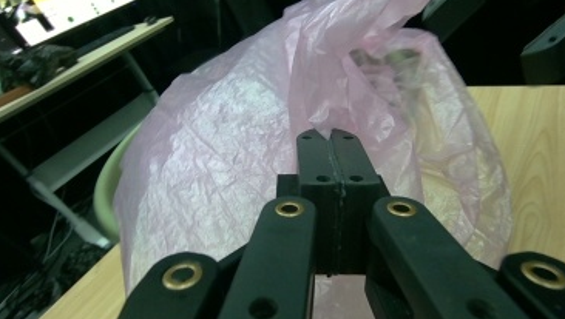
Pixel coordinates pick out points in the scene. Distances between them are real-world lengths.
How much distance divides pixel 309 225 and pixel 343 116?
0.243 ft

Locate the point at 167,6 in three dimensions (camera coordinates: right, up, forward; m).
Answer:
(-0.729, 0.972, 2.136)

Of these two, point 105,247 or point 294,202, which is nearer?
point 294,202

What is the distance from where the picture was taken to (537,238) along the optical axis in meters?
0.289

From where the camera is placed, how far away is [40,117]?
1.707 metres

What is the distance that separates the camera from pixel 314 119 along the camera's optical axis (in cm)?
13.3

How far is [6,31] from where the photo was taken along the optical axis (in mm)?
1524

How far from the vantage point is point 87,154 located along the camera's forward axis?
6.051 ft

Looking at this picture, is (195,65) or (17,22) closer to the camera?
(17,22)

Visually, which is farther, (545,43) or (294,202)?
(545,43)

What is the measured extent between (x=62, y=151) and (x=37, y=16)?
2.142ft

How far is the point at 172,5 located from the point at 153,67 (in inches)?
16.98

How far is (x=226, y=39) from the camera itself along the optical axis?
6.407 ft

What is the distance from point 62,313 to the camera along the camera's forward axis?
0.435 metres

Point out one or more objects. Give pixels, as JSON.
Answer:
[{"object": "bag", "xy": [226, 159]}]

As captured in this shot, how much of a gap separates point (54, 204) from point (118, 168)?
180.2cm

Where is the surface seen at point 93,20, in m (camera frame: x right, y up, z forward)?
(-0.979, 0.722, 1.758)

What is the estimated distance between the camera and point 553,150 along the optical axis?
0.352 metres
